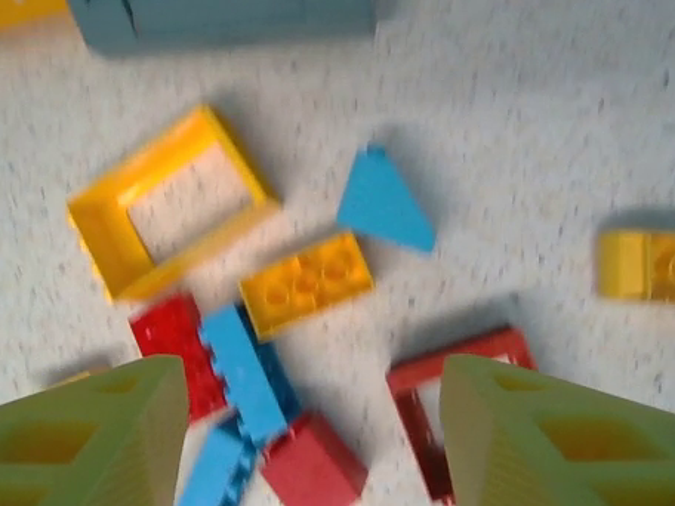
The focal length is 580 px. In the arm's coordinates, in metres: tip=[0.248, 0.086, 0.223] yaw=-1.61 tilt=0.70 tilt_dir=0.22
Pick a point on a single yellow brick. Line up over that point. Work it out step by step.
Single yellow brick: at (672, 267)
Where the gripper would land: (400, 321)
Error right in the image ≈ 0.121 m
Error up in the image ≈ 0.024 m
Image right, in the arm's axes = (cos(yaw), sin(yaw)) = (cos(-1.61), sin(-1.61)) = (-0.039, -0.999)
Image up, in the arm's axes = (-sin(yaw), cos(yaw)) = (0.999, -0.039)
Move = error right * image right + error up * image up = 0.121 * (-0.039, -0.999) + 0.024 * (0.999, -0.039) = (0.019, -0.122) m
New position = tip + move = (0.248, 0.086) + (0.019, -0.122) = (0.267, -0.036) m
Distance to move = sqrt(0.019^2 + (-0.122)^2) = 0.123 m
Lined up already (within 0.02 m)? 0.123 >= 0.02, so no
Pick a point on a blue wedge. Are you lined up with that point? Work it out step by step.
Blue wedge: at (385, 203)
Where the gripper would land: (400, 321)
Error right in the image ≈ -0.003 m
Error up in the image ≈ 0.056 m
Image right, in the arm's axes = (cos(yaw), sin(yaw)) = (cos(-1.61), sin(-1.61)) = (-0.039, -0.999)
Image up, in the arm's axes = (-sin(yaw), cos(yaw)) = (0.999, -0.039)
Move = error right * image right + error up * image up = -0.003 * (-0.039, -0.999) + 0.056 * (0.999, -0.039) = (0.056, 0.001) m
New position = tip + move = (0.248, 0.086) + (0.056, 0.001) = (0.304, 0.087) m
Distance to move = sqrt(0.056^2 + 0.001^2) = 0.056 m
Lined up (within 0.02 m)? 0.056 >= 0.02, so no
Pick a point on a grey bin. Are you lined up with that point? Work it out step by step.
Grey bin: at (213, 8)
Where the gripper would land: (400, 321)
Error right in the image ≈ -0.081 m
Error up in the image ≈ 0.153 m
Image right, in the arm's axes = (cos(yaw), sin(yaw)) = (cos(-1.61), sin(-1.61)) = (-0.039, -0.999)
Image up, in the arm's axes = (-sin(yaw), cos(yaw)) = (0.999, -0.039)
Move = error right * image right + error up * image up = -0.081 * (-0.039, -0.999) + 0.153 * (0.999, -0.039) = (0.156, 0.075) m
New position = tip + move = (0.248, 0.086) + (0.156, 0.075) = (0.404, 0.161) m
Distance to move = sqrt(0.156^2 + 0.075^2) = 0.173 m
Lined up (within 0.02 m)? 0.173 >= 0.02, so no
